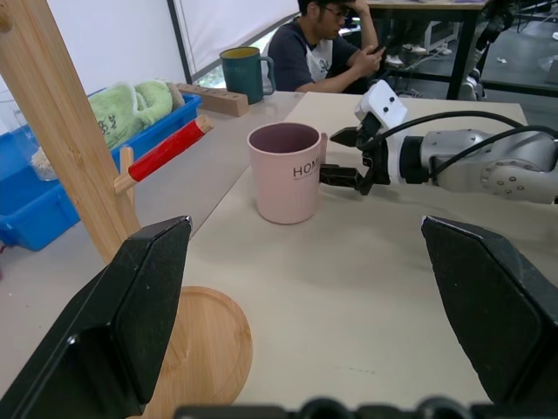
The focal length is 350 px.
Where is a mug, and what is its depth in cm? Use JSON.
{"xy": [241, 61], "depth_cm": 68.0}
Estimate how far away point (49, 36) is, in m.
0.138
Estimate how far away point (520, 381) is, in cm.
6.3
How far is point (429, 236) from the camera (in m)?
0.097
